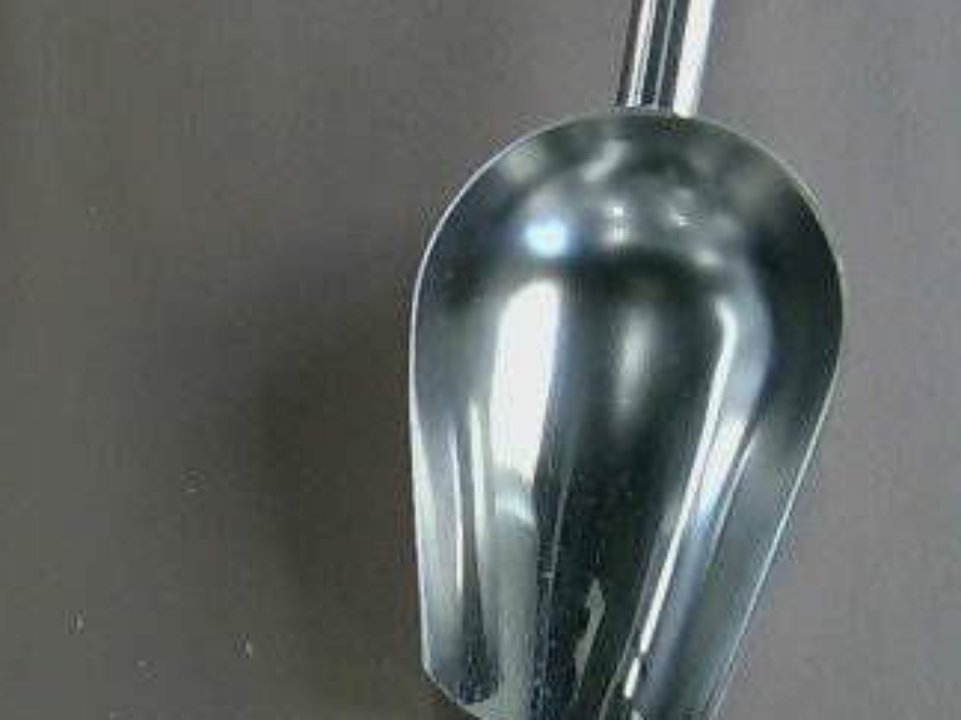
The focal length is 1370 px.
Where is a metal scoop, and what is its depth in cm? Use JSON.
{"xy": [618, 440], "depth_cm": 32.2}
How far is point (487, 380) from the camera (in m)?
0.319
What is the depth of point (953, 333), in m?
0.341
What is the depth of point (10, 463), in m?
0.346
